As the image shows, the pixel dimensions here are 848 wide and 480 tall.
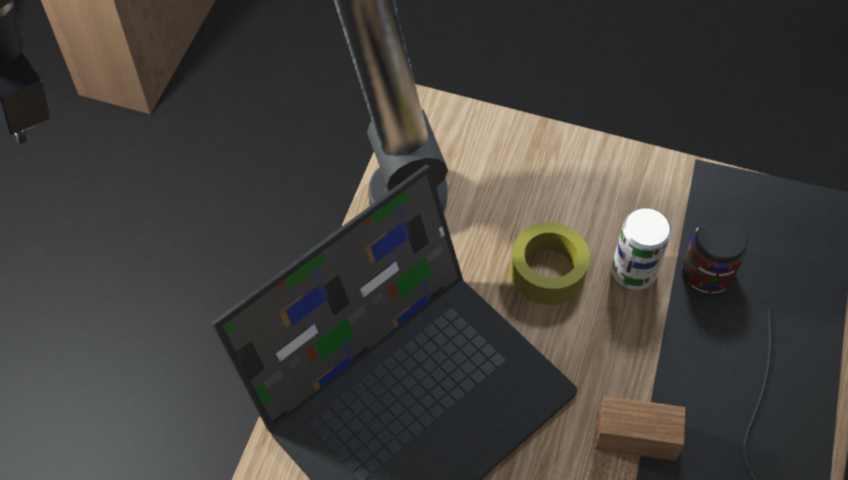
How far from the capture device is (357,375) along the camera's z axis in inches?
62.17

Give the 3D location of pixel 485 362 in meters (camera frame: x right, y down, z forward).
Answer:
(0.085, 0.169, 1.590)

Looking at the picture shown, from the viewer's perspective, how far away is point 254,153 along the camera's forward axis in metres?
2.548

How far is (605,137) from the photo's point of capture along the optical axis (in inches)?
71.27

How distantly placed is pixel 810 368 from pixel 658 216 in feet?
0.986

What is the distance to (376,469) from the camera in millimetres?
1507

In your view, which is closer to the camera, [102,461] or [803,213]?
[803,213]

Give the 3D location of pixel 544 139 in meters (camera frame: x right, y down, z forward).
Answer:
(0.189, -0.158, 1.808)

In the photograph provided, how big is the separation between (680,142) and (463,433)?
1.250 m

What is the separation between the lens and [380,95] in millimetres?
1467

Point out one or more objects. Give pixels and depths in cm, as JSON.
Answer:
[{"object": "laptop", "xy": [389, 353], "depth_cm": 159.7}, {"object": "can", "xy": [641, 248], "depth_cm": 156.6}]

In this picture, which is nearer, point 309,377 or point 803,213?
point 309,377

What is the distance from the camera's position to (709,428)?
1552 millimetres

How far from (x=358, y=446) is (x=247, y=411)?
74.7 cm

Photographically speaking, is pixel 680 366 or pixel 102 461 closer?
pixel 680 366

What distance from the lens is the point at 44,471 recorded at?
2158 mm

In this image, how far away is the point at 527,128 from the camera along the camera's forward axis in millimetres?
1819

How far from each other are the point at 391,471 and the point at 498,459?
0.142 metres
